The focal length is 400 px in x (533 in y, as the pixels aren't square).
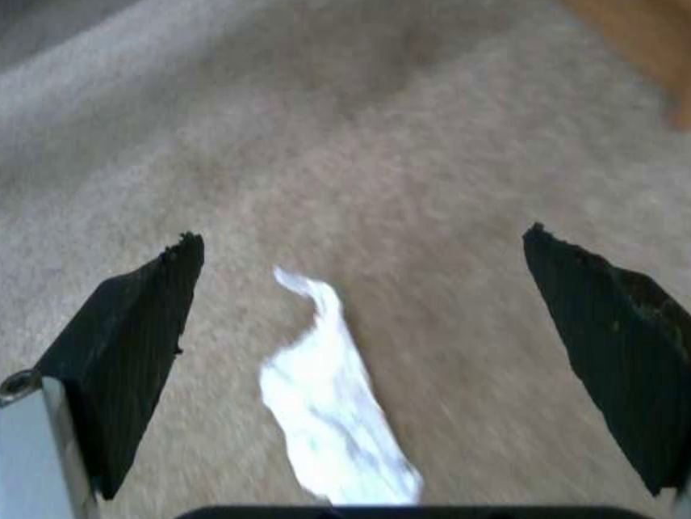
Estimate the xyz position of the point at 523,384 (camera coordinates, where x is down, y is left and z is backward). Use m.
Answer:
(0.054, -0.102, -0.230)

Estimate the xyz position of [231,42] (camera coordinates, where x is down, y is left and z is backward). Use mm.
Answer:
(-176, 124, -421)

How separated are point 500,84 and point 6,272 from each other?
443 millimetres

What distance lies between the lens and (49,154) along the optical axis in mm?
395

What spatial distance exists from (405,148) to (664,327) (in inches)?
9.87

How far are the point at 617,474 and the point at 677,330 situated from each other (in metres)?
0.164

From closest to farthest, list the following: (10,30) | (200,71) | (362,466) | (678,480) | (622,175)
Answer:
(678,480)
(362,466)
(622,175)
(200,71)
(10,30)

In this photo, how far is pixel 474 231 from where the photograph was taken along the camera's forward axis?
27.5cm

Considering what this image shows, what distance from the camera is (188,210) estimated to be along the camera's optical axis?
1.081ft

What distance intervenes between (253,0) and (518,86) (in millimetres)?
302

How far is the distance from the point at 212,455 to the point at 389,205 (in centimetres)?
17.5

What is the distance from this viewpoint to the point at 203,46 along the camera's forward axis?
0.428 m

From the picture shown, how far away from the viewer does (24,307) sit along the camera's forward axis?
1.043 ft

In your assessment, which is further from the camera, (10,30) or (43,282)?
(10,30)

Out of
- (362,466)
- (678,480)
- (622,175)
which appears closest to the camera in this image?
(678,480)

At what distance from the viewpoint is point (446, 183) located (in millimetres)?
296

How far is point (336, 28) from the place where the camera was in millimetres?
397

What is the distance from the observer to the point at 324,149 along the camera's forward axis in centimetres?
33.1

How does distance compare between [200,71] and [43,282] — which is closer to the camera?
[43,282]

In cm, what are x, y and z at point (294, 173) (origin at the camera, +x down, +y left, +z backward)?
(-5.4, 4.2, -32.6)

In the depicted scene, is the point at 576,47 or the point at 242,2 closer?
the point at 576,47

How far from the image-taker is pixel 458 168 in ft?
0.982

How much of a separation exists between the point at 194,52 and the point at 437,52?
260 mm
